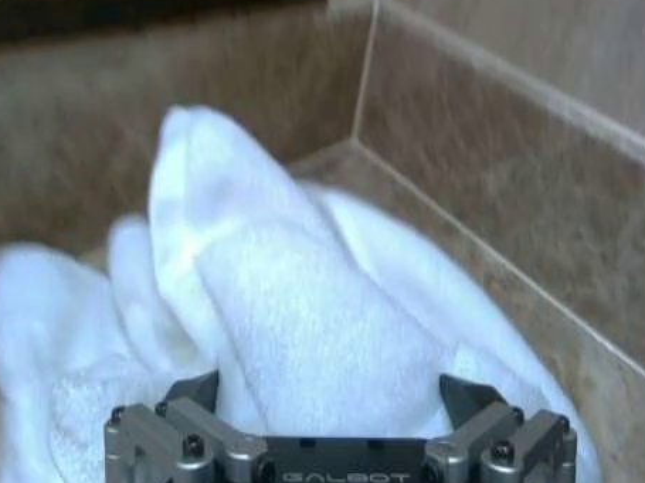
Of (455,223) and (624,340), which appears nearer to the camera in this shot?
(624,340)

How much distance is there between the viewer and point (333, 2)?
1.442ft

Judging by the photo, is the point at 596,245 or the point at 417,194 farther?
the point at 417,194

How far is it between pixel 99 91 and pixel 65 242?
0.290 feet

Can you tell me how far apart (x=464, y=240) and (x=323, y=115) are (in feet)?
0.553

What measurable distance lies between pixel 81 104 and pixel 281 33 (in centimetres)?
17.1

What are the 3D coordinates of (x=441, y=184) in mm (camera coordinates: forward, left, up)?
(470, -119, 43)

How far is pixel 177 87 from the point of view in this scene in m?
0.342

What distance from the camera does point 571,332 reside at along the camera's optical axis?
0.399m

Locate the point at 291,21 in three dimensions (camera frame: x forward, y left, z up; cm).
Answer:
(40.0, 2.7, 14.3)

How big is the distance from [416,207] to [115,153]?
0.286 meters

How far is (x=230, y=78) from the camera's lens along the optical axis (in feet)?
1.228

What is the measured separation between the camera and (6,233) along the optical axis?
0.964 feet

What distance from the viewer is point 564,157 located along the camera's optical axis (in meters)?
0.384

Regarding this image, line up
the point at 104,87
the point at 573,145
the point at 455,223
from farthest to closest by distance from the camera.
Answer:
the point at 455,223 → the point at 573,145 → the point at 104,87

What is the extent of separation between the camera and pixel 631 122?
0.358 meters

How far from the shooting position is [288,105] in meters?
0.438
